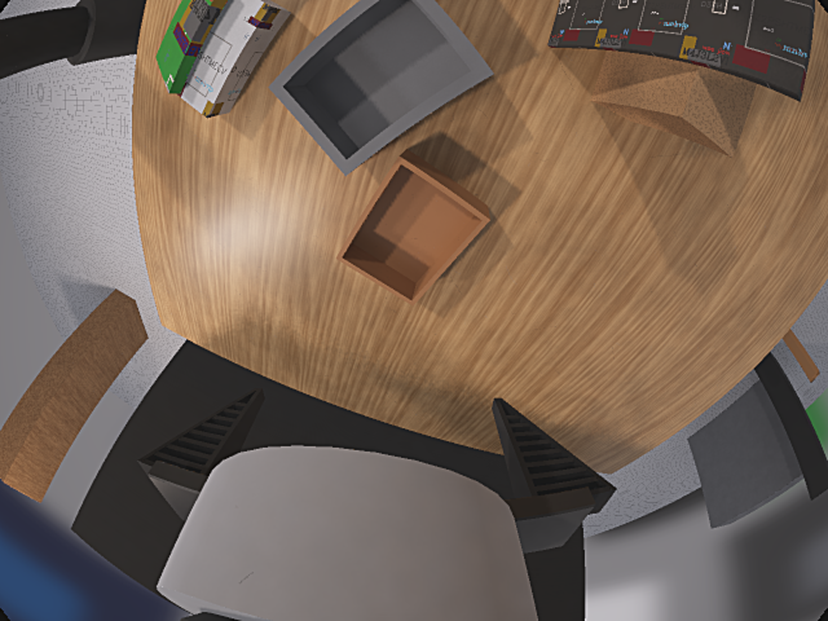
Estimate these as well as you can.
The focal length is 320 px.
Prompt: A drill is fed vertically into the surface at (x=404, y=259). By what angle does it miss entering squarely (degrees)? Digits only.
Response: 0

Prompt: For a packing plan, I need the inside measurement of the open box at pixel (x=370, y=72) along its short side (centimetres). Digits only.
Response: 6.8

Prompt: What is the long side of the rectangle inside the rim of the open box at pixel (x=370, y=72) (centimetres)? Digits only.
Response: 9.6

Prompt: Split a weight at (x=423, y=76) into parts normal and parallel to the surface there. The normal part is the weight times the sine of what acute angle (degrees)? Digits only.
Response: 90

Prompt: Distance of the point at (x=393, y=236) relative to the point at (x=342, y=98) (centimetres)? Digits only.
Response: 11.6

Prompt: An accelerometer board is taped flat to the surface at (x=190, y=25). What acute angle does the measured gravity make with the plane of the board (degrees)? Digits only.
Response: 65

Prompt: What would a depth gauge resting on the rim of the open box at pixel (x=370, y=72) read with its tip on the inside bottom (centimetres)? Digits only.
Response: 3.1

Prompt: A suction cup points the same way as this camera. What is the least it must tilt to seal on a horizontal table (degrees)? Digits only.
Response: 40

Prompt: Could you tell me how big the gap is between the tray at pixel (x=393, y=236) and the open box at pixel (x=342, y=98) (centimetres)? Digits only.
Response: 1.1

